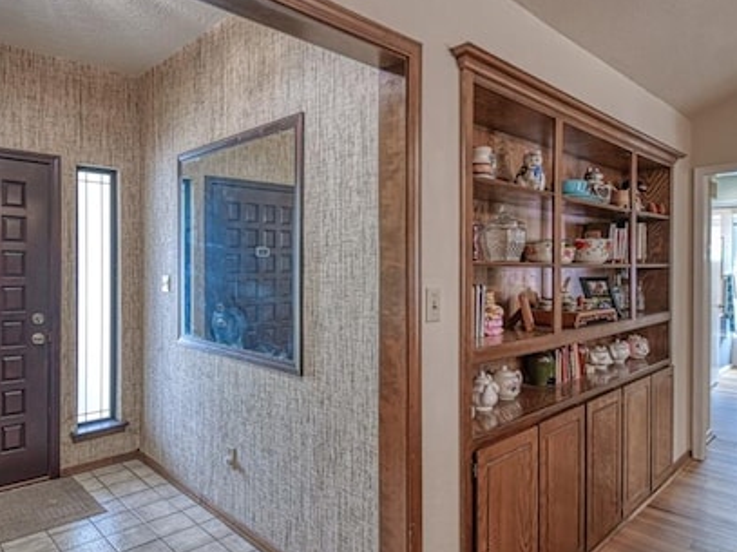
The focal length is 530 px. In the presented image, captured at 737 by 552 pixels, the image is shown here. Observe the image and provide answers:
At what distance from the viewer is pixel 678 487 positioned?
3.51 metres

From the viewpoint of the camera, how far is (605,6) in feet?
7.59

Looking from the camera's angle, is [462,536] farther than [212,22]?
No

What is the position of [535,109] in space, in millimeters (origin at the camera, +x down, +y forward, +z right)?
(-708, 2260, 699)

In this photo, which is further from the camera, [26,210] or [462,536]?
[26,210]

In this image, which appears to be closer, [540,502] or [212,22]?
[540,502]

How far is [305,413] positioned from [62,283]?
6.95ft

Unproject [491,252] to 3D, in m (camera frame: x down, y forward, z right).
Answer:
(-0.10, 2.31, 0.52)

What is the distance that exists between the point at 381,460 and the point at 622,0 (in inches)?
84.4

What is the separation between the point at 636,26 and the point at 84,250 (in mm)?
3523

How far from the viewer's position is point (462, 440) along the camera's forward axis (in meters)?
1.89

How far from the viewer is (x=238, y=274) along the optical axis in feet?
9.22

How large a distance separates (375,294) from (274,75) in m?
1.24

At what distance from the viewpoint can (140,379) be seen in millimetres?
3747

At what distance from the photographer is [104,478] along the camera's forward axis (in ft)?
11.3

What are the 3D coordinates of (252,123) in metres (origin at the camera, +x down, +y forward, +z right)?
(-0.78, 2.67, -0.60)

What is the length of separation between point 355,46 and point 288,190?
3.32 ft

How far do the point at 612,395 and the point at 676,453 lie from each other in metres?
1.44

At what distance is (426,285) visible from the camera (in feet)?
5.75

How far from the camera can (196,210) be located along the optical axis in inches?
123

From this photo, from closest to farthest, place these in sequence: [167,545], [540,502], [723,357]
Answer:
[540,502] → [167,545] → [723,357]

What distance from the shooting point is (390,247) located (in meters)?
1.73

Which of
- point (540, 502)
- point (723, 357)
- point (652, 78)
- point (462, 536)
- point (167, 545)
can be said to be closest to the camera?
point (462, 536)
